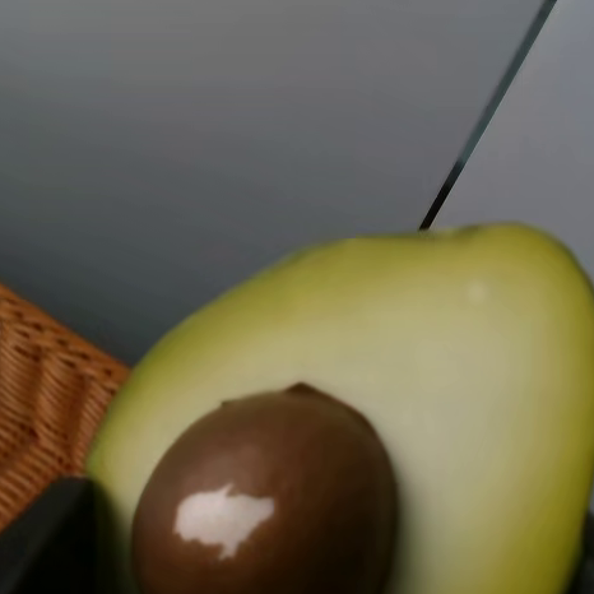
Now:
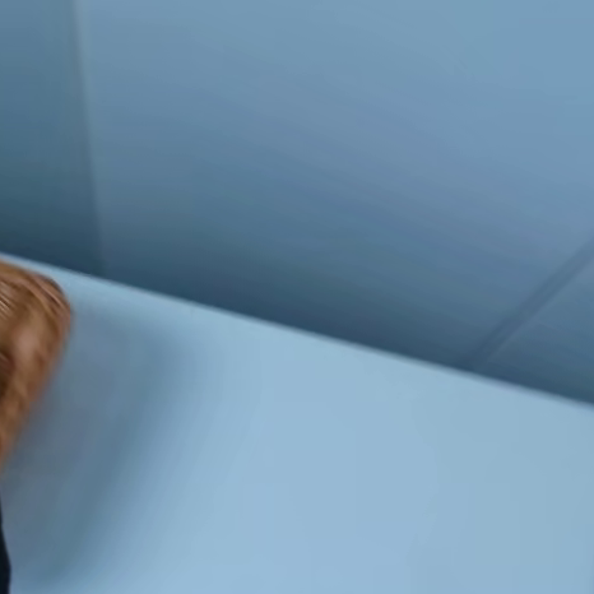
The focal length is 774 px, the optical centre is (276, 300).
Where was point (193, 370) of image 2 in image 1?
out of view
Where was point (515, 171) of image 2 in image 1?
out of view
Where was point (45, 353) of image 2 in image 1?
out of view
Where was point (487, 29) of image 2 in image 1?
out of view
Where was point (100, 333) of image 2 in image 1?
out of view
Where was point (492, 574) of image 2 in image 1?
out of view
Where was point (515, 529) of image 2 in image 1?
out of view
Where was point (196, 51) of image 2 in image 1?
out of view
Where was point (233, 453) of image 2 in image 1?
out of view
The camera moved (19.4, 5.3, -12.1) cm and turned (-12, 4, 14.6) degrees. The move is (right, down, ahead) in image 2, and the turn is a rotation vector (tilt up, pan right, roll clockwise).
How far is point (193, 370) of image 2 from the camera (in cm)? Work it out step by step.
Match in image 1: out of view, so can't triangulate
Estimated depth: about 53.9 cm
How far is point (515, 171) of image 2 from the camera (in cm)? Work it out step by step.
Match in image 1: out of view, so can't triangulate
Estimated depth: about 46.0 cm
